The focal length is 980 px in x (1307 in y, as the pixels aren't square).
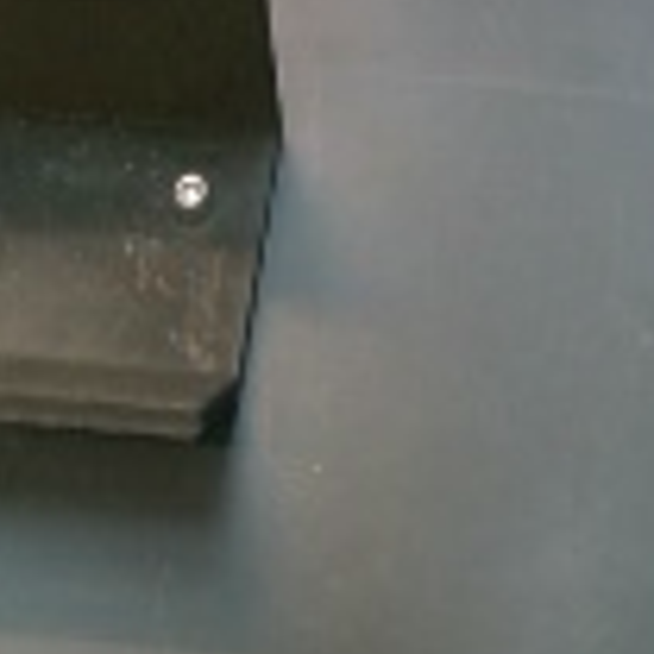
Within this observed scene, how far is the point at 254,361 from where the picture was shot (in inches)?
11.45

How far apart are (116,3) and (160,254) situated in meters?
0.06

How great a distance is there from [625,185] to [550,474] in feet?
0.28

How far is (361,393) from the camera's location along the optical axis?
284mm

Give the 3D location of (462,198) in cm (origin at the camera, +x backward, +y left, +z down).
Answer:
(-31.1, -4.3, -3.1)

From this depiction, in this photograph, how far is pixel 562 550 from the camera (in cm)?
25.8

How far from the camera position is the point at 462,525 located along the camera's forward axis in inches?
10.37

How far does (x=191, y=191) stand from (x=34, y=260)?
0.05m

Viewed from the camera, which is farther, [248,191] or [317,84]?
[317,84]

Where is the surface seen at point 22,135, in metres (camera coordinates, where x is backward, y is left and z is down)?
(-0.325, 0.096, -0.046)

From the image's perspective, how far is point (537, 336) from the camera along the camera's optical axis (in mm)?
287

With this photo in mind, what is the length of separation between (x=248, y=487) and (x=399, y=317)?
5.8 cm

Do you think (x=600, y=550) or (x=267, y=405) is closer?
(x=600, y=550)

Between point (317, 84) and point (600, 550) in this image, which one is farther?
point (317, 84)

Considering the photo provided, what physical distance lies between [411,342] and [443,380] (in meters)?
0.01

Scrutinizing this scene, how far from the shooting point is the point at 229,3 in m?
0.29

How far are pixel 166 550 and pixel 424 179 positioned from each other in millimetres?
118

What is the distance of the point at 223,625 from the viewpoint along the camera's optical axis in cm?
25.7

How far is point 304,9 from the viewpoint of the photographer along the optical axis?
353 millimetres

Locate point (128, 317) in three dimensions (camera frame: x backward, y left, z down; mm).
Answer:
(-292, 56, -2)

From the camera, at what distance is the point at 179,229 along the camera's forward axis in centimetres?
30.4

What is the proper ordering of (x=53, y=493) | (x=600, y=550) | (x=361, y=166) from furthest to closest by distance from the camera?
(x=361, y=166)
(x=53, y=493)
(x=600, y=550)

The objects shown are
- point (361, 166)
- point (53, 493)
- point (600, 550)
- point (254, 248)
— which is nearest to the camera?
point (600, 550)
